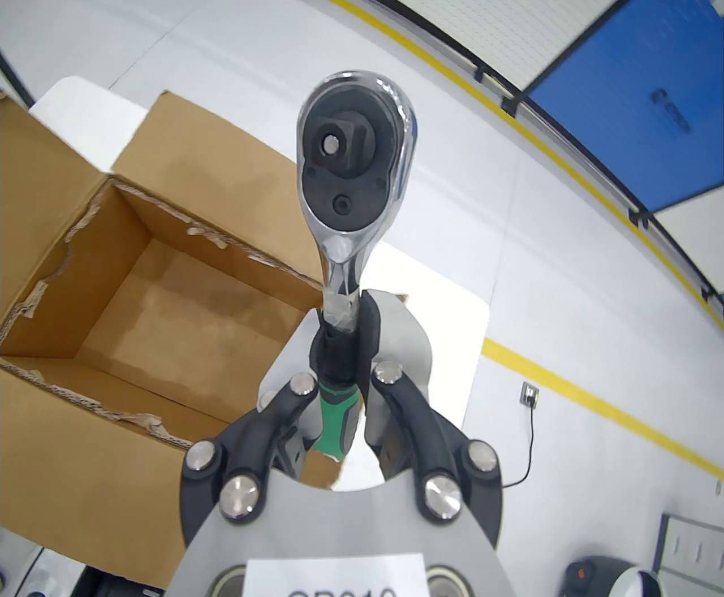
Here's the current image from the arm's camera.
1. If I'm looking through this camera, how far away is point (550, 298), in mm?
1585 millimeters.
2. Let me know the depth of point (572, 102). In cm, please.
165.5 centimeters.
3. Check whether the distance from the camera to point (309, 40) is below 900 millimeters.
No.
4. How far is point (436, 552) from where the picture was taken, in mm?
51 millimeters.
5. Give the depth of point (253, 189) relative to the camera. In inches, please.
13.1 inches.
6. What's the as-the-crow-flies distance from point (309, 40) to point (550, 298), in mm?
1985 millimeters.
